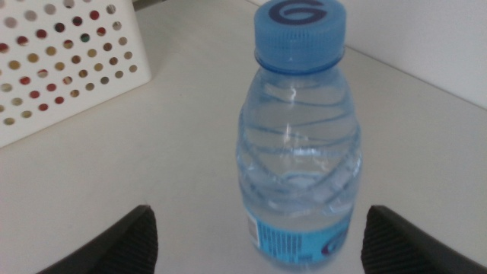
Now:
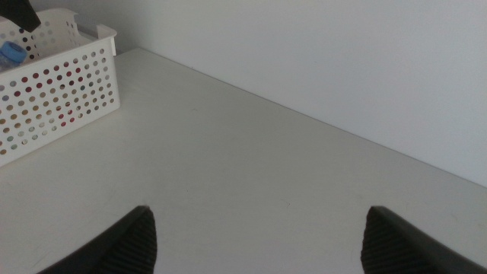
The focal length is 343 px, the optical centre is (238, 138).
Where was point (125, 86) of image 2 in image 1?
[173, 44]
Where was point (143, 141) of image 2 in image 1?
[169, 147]
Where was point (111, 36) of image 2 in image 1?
out of view
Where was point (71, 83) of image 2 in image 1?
[43, 34]
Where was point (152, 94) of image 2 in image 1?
[209, 59]
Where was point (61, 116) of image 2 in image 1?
[36, 95]
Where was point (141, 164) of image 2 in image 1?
[150, 199]
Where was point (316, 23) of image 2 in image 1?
out of view
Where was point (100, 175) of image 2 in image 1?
[73, 214]
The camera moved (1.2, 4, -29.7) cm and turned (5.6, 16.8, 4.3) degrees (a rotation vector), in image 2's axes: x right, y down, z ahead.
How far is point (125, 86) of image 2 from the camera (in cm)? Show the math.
In image 1: (173, 44)
Lens distortion: small
Corrected for the turn = (173, 44) rotated by (-5.6, -16.8, -4.3) degrees = (56, 81)
Parallax in x = 56 - 125 = -69 px
Pixels from centre = 56 - 238 = -182 px
Depth = (focal length · move right - pixels from centre · move ahead) / parallax = (343 · 1.2 - (-182) · (-29.7)) / (-69) = (411.6 - 5405.4) / (-69) = -4993.8 / (-69) = 72.4 cm
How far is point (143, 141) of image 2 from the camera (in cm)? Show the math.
In image 1: (169, 147)
Lens distortion: small
Corrected for the turn = (169, 147) rotated by (-5.6, -16.8, -4.3) degrees = (56, 194)
Parallax in x = 56 - 143 = -87 px
Pixels from centre = 56 - 238 = -182 px
Depth = (focal length · move right - pixels from centre · move ahead) / parallax = (343 · 1.2 - (-182) · (-29.7)) / (-87) = (411.6 - 5405.4) / (-87) = -4993.8 / (-87) = 57.4 cm
